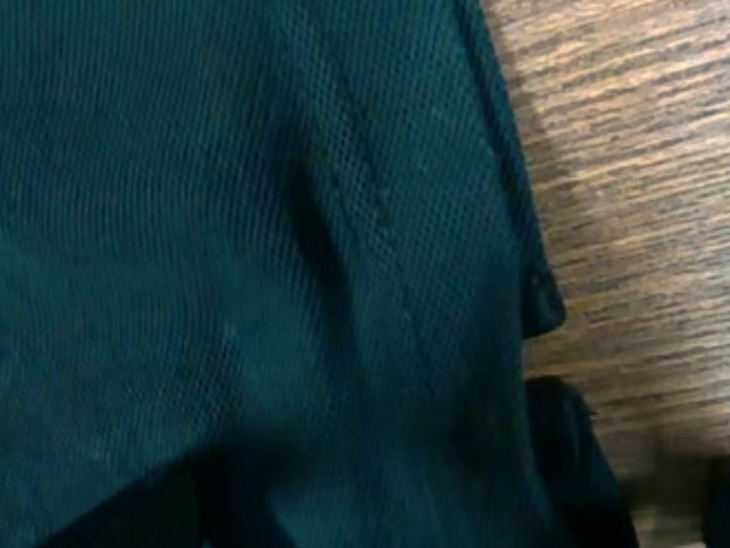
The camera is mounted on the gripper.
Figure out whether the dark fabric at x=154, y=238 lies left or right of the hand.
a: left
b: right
a
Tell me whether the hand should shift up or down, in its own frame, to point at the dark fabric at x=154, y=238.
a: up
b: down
a
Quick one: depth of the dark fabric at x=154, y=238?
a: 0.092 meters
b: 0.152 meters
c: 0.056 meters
a
